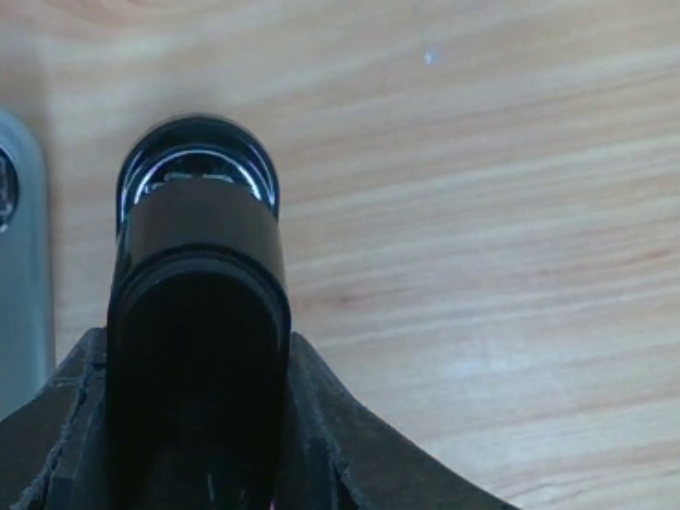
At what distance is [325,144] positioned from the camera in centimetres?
21.0

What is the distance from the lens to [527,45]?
215 mm

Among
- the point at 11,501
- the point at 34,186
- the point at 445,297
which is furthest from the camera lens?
the point at 445,297

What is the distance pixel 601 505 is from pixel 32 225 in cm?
16.9

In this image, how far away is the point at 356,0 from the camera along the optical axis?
20.8 centimetres

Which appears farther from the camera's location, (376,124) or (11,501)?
(376,124)

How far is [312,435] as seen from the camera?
0.318 ft

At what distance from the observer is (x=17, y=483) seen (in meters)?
0.07

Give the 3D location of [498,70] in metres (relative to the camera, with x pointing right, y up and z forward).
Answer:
(0.040, 0.048, 0.215)

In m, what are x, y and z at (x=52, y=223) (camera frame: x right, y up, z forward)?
(-0.076, 0.008, 0.201)

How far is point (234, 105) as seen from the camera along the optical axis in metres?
0.20

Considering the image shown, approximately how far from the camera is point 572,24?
0.22 meters

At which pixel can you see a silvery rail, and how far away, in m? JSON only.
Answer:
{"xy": [10, 267], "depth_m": 0.192}

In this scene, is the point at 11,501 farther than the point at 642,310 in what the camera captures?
No

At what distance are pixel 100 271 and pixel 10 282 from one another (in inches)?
0.92

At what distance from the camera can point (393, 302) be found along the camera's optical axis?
0.705ft

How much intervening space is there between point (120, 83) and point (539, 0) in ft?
0.36

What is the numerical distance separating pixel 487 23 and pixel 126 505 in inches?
6.03
